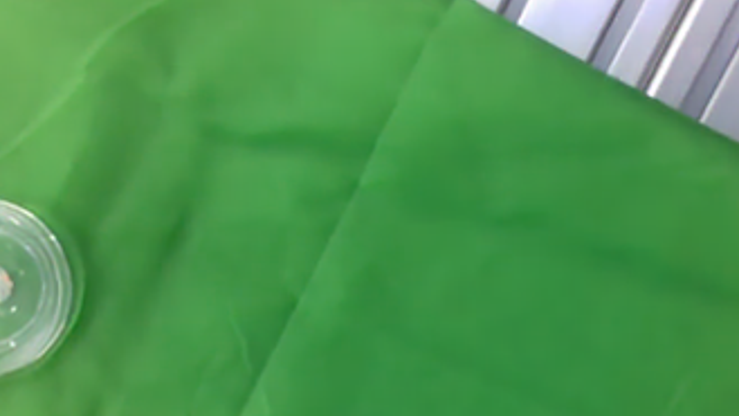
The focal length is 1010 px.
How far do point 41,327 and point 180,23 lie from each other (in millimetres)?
138

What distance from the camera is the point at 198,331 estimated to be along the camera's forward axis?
1.390 feet

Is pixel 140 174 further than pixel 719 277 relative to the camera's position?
Yes

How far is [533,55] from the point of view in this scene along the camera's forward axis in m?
0.390

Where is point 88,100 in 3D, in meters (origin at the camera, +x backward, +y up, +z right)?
(-0.425, 0.044, -0.115)

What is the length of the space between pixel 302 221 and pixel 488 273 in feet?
0.258

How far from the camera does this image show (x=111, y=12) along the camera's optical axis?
0.421m

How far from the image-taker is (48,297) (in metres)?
0.427

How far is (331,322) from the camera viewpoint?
414 mm

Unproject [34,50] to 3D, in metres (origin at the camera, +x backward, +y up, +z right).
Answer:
(-0.428, 0.064, -0.137)

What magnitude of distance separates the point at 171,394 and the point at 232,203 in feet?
0.278

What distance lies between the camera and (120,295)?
1.406 feet

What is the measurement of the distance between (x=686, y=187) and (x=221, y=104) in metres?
0.187

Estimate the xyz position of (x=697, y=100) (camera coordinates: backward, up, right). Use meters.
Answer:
(-0.387, 0.041, 0.126)

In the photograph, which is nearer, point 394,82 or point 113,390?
point 394,82

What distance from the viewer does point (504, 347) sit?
15.83 inches

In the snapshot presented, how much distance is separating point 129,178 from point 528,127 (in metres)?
0.166

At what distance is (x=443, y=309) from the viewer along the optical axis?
0.406 meters

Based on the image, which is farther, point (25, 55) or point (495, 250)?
point (25, 55)

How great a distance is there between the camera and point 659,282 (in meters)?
0.389

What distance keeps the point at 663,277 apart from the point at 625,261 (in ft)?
0.052
